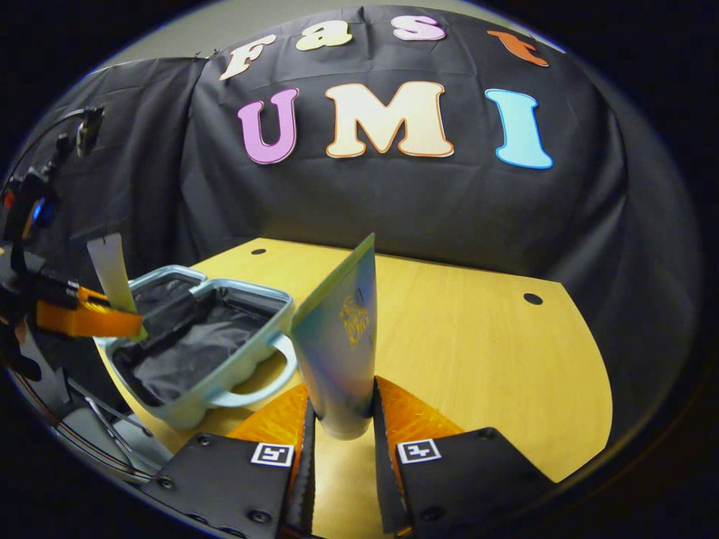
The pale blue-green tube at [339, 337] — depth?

roughly 8.2 cm

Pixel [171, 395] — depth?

roughly 22.9 cm

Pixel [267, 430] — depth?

roughly 7.7 cm

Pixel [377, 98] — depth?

roughly 55.5 cm

